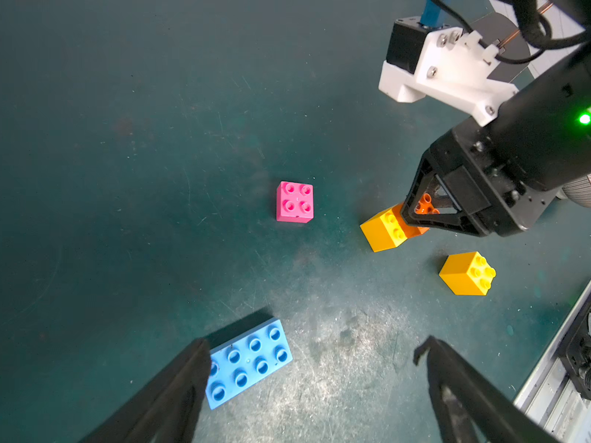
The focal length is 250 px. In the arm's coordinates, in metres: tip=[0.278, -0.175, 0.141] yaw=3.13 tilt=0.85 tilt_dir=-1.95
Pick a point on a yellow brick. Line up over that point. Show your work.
Yellow brick: pixel (467, 274)
Going straight down, the gripper lands at: (266, 328)
Error right in the picture ≈ 0.203 m
Error up in the picture ≈ 0.042 m
Picture right, in the arm's axes = (cos(yaw), sin(yaw)) = (cos(3.13), sin(3.13)) = (-1.000, 0.012)
Picture up, in the arm's axes = (-sin(yaw), cos(yaw)) = (-0.012, -1.000)
Move = error right × picture right + error up × picture up = 0.203 × (-1.000, 0.012) + 0.042 × (-0.012, -1.000) = (-0.204, -0.040) m
New position = tip + move = (0.278, -0.175) + (-0.204, -0.040) = (0.074, -0.215) m
Length of the move = √((-0.204)² + (-0.040)²) = 0.208 m
Lined up already (within 0.02 m)? 0.208 ≥ 0.02, so no
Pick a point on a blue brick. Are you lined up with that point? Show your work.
Blue brick: pixel (248, 357)
Going straight down, the gripper lands at: (266, 328)
Error right in the picture ≈ -0.012 m
Error up in the picture ≈ -0.018 m
Picture right, in the arm's axes = (cos(yaw), sin(yaw)) = (cos(3.13), sin(3.13)) = (-1.000, 0.012)
Picture up, in the arm's axes = (-sin(yaw), cos(yaw)) = (-0.012, -1.000)
Move = error right × picture right + error up × picture up = -0.012 × (-1.000, 0.012) + (-0.018) × (-0.012, -1.000) = (0.012, 0.018) m
New position = tip + move = (0.278, -0.175) + (0.012, 0.018) = (0.290, -0.157) m
Length of the move = √(0.012² + 0.018²) = 0.022 m
Lined up (within 0.02 m)? 0.022 ≥ 0.02, so no
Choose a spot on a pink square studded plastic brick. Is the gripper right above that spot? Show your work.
Pink square studded plastic brick: pixel (295, 194)
Going straight down, the gripper lands at: (266, 328)
Error right in the picture ≈ 0.020 m
Error up in the picture ≈ 0.106 m
Picture right, in the arm's axes = (cos(yaw), sin(yaw)) = (cos(3.13), sin(3.13)) = (-1.000, 0.012)
Picture up, in the arm's axes = (-sin(yaw), cos(yaw)) = (-0.012, -1.000)
Move = error right × picture right + error up × picture up = 0.020 × (-1.000, 0.012) + 0.106 × (-0.012, -1.000) = (-0.021, -0.106) m
New position = tip + move = (0.278, -0.175) + (-0.021, -0.106) = (0.257, -0.281) m
Length of the move = √((-0.021)² + (-0.106)²) = 0.108 m
Lined up (within 0.02 m)? 0.108 ≥ 0.02, so no
